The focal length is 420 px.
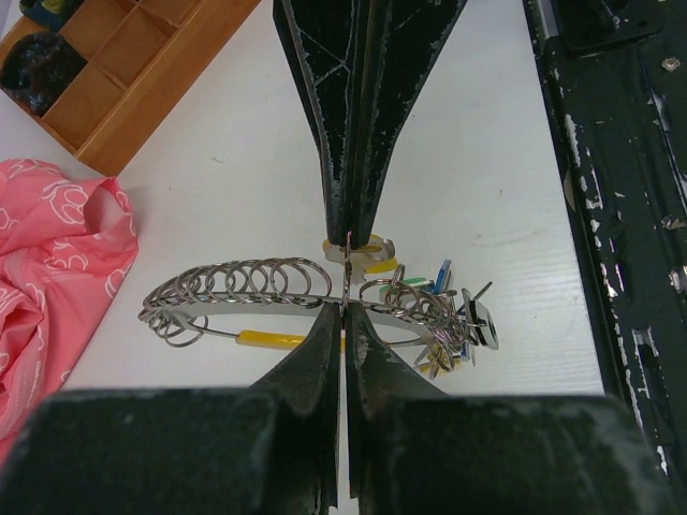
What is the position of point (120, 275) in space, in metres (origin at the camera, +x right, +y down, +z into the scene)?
(-0.224, 0.018, 0.406)

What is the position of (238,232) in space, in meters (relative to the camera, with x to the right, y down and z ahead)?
(-0.103, -0.023, 0.387)

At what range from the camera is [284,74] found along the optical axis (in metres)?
0.428

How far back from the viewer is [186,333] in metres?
0.372

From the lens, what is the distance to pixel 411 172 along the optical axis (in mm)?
354

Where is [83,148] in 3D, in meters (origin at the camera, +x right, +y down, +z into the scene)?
(-0.265, -0.107, 0.411)

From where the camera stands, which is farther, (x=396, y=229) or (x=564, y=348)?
(x=396, y=229)

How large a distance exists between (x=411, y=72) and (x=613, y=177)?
0.281 meters

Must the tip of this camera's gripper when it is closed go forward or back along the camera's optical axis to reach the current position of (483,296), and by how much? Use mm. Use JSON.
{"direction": "forward", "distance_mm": 158}

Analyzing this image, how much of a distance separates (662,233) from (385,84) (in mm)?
284

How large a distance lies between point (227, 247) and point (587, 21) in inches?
14.18

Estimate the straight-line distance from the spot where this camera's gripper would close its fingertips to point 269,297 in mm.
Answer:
29

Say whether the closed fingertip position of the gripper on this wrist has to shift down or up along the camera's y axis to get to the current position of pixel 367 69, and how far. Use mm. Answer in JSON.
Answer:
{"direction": "up", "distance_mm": 58}

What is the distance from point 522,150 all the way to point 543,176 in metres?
0.028

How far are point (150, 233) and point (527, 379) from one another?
36.4 cm

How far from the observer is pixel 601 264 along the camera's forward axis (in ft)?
0.950

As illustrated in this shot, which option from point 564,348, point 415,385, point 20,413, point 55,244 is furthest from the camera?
point 55,244

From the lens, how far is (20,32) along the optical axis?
1.705 feet

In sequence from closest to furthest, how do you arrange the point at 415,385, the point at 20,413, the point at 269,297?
the point at 415,385
the point at 269,297
the point at 20,413

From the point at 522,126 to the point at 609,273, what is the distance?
13.4 cm

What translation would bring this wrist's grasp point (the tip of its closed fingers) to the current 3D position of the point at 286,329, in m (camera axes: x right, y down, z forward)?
(-0.050, 0.041, 0.196)

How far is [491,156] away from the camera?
33.8 centimetres

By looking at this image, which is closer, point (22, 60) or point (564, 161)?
point (564, 161)

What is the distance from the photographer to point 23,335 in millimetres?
373

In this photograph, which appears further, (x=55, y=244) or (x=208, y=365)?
(x=55, y=244)

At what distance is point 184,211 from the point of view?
414mm

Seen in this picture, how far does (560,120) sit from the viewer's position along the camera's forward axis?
33.0 centimetres
